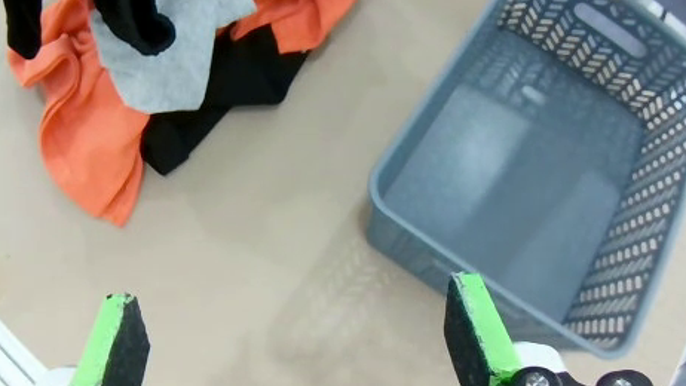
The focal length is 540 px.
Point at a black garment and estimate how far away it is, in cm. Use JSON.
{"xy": [251, 74], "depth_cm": 48.7}
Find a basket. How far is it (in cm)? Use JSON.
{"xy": [538, 174], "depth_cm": 49.2}
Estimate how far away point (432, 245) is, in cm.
34.4
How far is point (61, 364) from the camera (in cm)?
41.2
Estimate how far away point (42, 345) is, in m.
0.417
